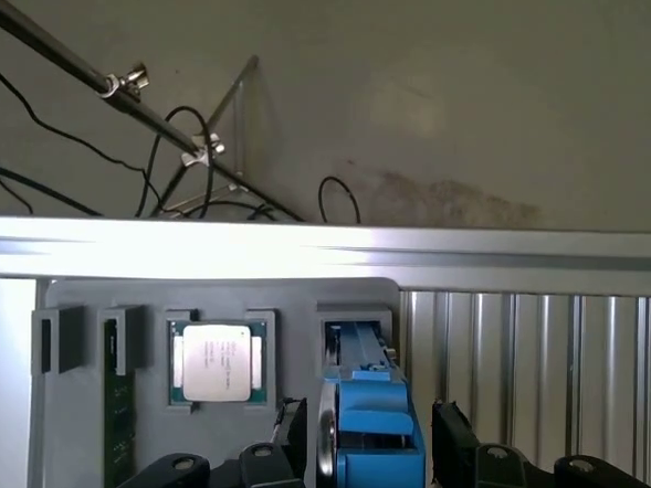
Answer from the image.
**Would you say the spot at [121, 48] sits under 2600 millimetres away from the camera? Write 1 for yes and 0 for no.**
1

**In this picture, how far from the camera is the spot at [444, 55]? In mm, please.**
1118 millimetres

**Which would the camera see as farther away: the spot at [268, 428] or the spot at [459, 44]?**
the spot at [459, 44]

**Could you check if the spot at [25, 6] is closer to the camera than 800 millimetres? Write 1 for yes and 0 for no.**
0

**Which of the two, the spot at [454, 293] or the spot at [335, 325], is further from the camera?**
the spot at [454, 293]

